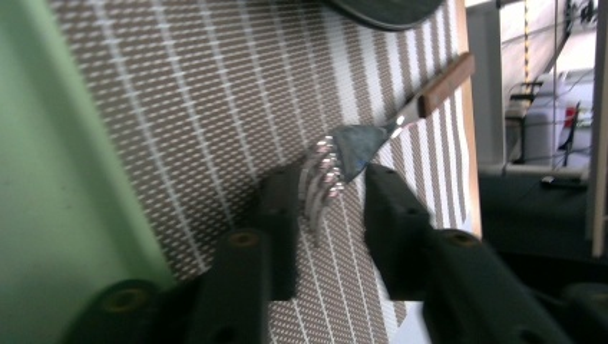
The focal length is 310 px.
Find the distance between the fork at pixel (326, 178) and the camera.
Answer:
The depth of the fork at pixel (326, 178) is 11.6 cm.
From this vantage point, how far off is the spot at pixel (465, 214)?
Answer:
The distance from the camera to the spot at pixel (465, 214) is 25.0 cm.
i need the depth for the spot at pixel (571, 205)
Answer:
The estimated depth of the spot at pixel (571, 205) from the camera is 157.6 cm.
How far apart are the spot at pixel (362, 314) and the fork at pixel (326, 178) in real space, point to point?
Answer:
From the spot at pixel (362, 314) to the fork at pixel (326, 178) it is 7.6 cm.
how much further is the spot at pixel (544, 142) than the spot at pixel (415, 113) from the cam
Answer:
The difference in camera distance, the spot at pixel (544, 142) minus the spot at pixel (415, 113), is 282.4 cm.
